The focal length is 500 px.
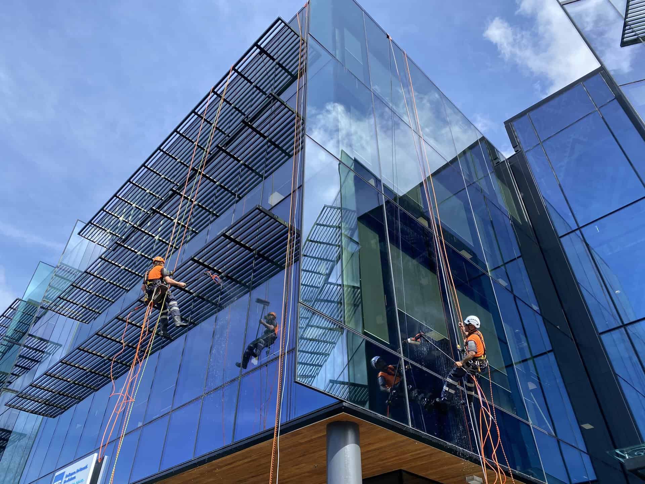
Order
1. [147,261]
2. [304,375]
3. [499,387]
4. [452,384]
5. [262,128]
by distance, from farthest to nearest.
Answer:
[147,261], [262,128], [499,387], [452,384], [304,375]

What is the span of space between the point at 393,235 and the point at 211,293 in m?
4.83

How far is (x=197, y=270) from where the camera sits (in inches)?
512

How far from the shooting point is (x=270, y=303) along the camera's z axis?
10727 millimetres

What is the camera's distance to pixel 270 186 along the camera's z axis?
13711 mm

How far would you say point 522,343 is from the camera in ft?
48.3

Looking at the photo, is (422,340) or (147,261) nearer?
(422,340)

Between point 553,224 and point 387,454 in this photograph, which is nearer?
point 387,454

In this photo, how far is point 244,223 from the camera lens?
1165 cm

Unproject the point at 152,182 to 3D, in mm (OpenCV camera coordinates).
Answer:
(-6419, -2267, 19000)

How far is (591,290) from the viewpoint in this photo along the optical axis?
16484 millimetres

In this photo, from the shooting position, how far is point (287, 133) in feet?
45.6

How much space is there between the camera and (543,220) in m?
19.0

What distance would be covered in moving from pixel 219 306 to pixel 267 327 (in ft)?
8.05

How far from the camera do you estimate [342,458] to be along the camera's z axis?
27.3 feet

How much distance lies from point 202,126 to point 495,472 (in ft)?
43.6

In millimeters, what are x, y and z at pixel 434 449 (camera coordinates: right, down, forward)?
(2162, 3992, 9672)

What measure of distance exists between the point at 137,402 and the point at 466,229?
11.1m

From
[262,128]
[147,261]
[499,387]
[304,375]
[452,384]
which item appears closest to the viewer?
[304,375]

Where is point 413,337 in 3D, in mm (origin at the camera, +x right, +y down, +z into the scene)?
(1936, 2022, 10672)

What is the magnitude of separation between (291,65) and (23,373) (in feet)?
60.7

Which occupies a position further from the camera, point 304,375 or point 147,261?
point 147,261

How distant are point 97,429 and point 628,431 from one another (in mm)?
15262
